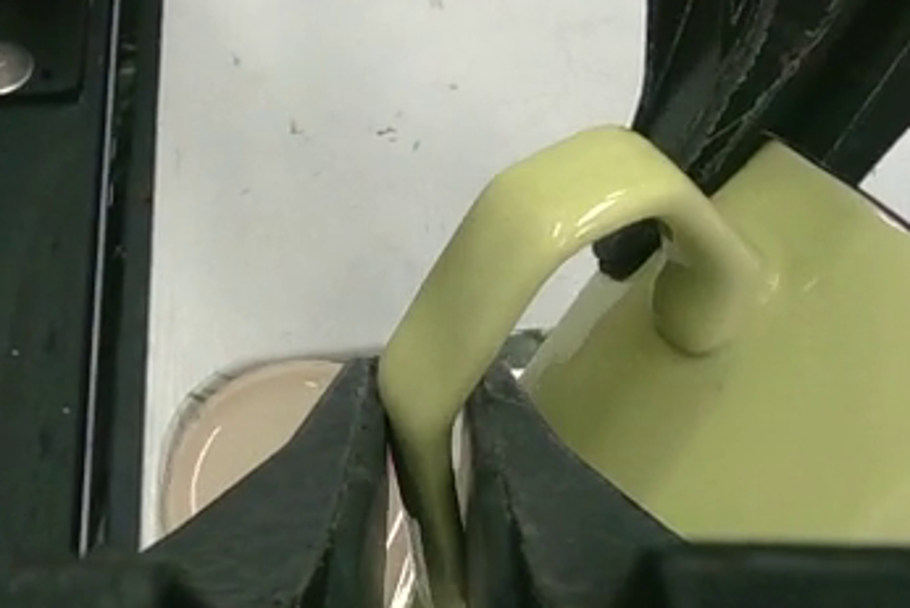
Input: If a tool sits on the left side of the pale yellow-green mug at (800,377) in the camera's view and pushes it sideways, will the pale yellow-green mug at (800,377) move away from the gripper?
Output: yes
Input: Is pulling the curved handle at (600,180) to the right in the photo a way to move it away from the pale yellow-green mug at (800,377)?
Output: no
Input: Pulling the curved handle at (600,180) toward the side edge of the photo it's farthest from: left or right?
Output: left
